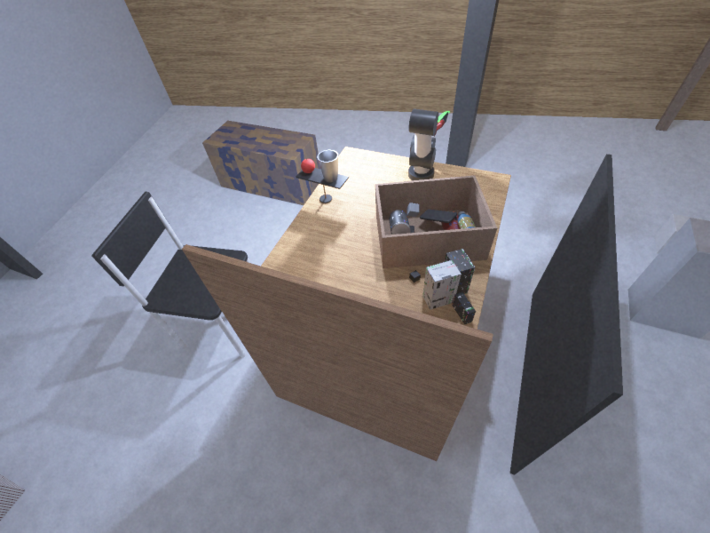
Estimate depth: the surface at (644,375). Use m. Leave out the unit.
1.90
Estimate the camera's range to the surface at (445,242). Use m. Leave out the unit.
1.31
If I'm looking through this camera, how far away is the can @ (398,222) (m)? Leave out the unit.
1.35
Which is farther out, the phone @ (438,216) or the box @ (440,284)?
phone
